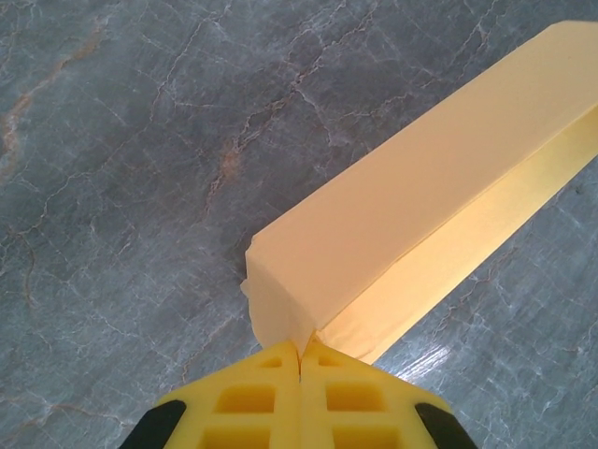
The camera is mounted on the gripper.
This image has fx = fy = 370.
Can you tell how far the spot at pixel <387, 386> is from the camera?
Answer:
Roughly 69 mm.
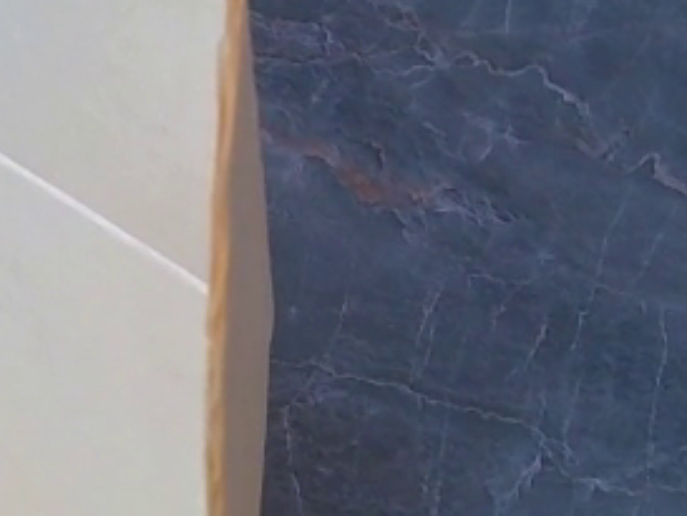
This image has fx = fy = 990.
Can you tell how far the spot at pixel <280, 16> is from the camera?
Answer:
Roughly 255 mm.
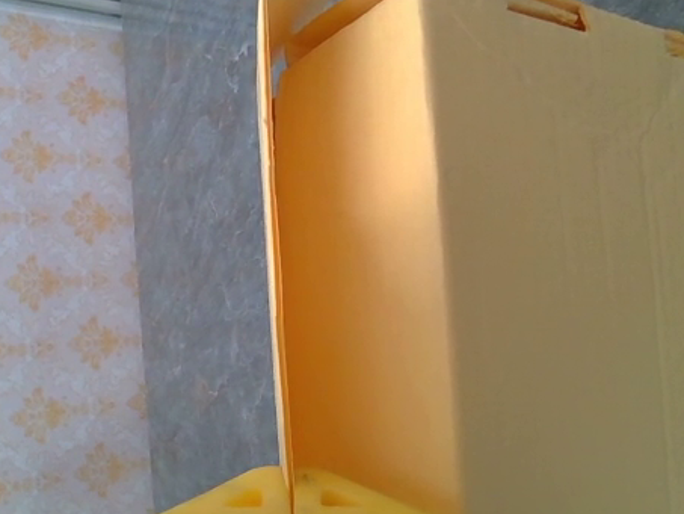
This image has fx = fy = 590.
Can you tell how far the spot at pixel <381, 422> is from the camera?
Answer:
Roughly 94 mm.
